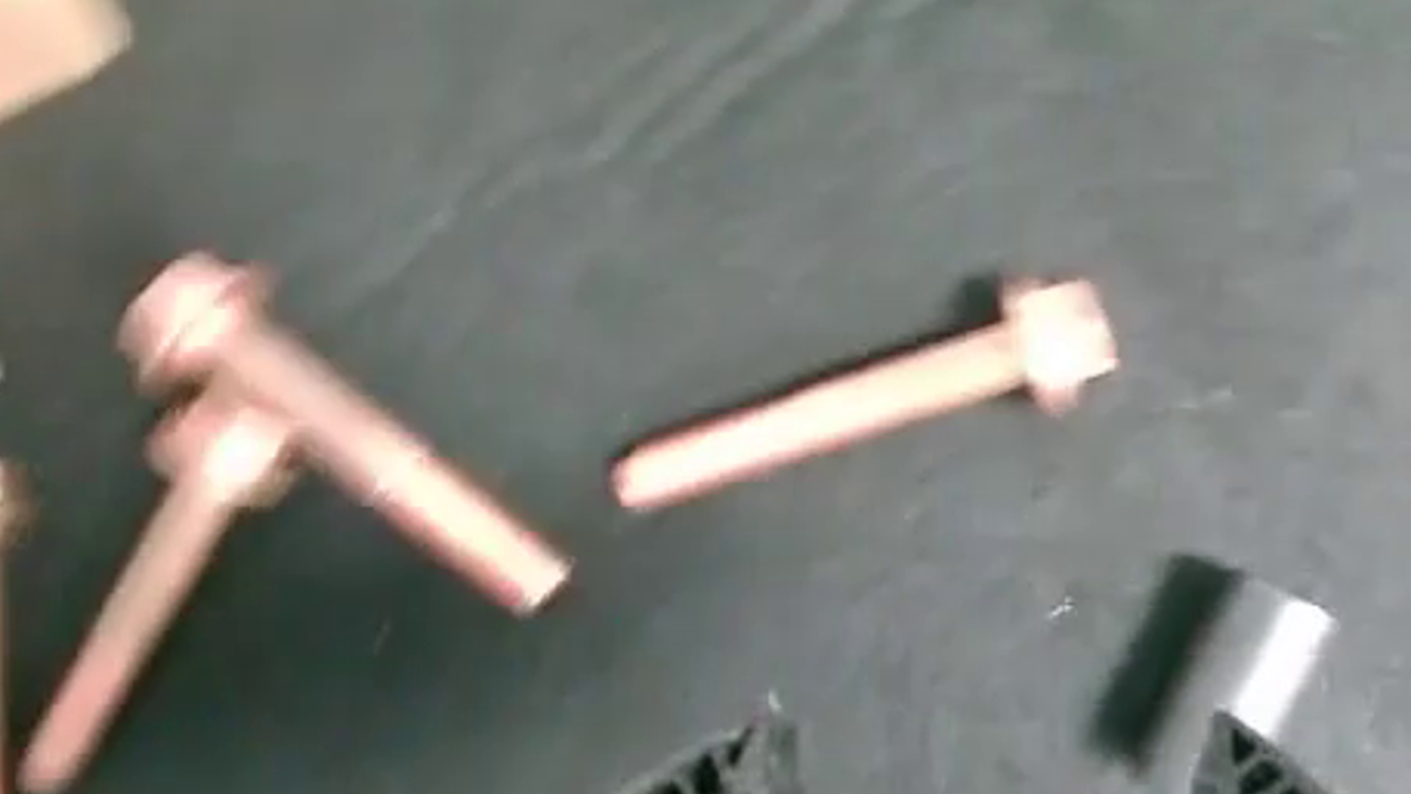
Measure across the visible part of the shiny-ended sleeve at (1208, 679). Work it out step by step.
Real span ≈ 3.1 cm
Edges: (1161, 772), (1259, 583)
Span in pixels = √((1259 − 1161)² + (772 − 583)²) = 213 px
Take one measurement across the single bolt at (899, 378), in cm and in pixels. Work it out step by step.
Real span ≈ 7.4 cm
Edges: (647, 440), (1109, 327)
Span in pixels = √((1109 − 647)² + (440 − 327)²) = 476 px
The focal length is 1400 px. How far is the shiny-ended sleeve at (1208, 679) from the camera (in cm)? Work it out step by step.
Distance = focal length × real span / span in pixels = 1400 × 3.1 / 213 = 20.4 cm
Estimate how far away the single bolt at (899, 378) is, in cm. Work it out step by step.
Distance = focal length × real span / span in pixels = 1400 × 7.4 / 476 = 21.8 cm
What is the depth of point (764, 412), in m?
0.213
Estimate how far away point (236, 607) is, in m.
0.235
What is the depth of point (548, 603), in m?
0.228
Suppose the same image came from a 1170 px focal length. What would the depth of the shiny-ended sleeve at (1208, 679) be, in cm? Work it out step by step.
Distance = focal length × real span / span in pixels = 1170 × 3.1 / 213 = 17.0 cm
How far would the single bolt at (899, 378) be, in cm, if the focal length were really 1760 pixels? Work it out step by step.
Distance = focal length × real span / span in pixels = 1760 × 7.4 / 476 = 27.4 cm
